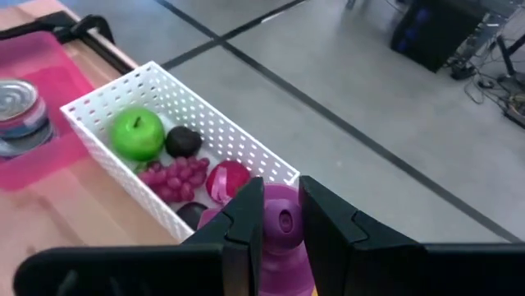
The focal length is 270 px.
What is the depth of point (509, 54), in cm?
230.1
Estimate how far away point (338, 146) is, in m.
1.632
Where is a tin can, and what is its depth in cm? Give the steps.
Position in the image: (22, 105)
Opposite edges: (23, 80), (23, 136)
Apparent size = 136 − 80 = 56 px
Physical size ≈ 8.3 cm
Depth = focal length × physical size / apparent size = 270 × 8.3 / 56 = 40.0 cm
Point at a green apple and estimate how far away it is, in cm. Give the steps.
Position in the image: (137, 127)
Opposite edges: (110, 134), (164, 134)
Apparent size = 164 − 110 = 54 px
Physical size ≈ 7.7 cm
Depth = focal length × physical size / apparent size = 270 × 7.7 / 54 = 38.5 cm
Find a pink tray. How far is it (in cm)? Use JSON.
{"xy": [35, 61], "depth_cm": 50.8}
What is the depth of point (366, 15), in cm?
264.3
